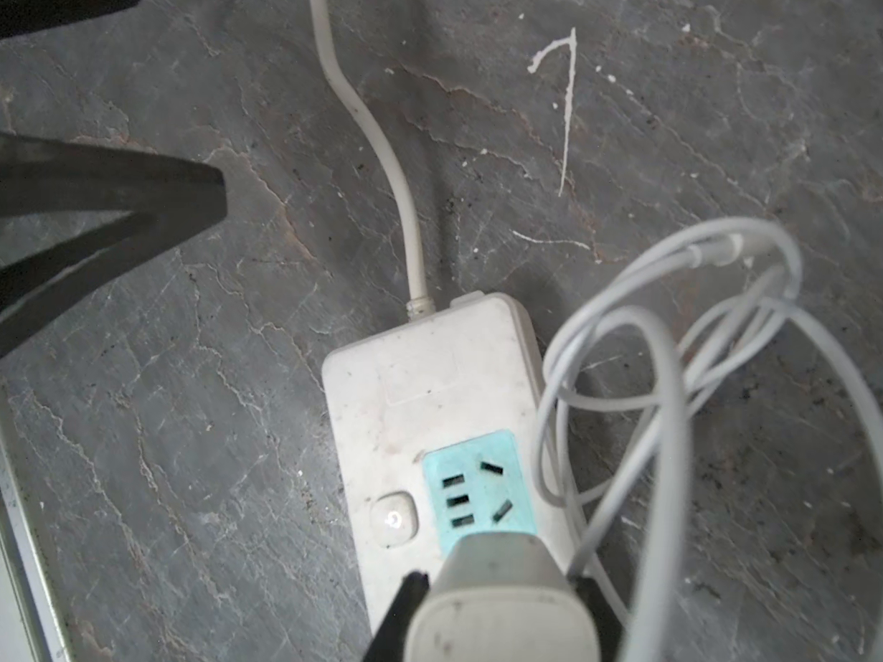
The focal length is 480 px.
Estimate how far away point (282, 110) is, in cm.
23.7
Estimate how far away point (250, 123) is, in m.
0.24
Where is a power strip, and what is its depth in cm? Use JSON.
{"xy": [432, 391], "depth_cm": 17.0}
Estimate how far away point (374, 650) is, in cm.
7.4
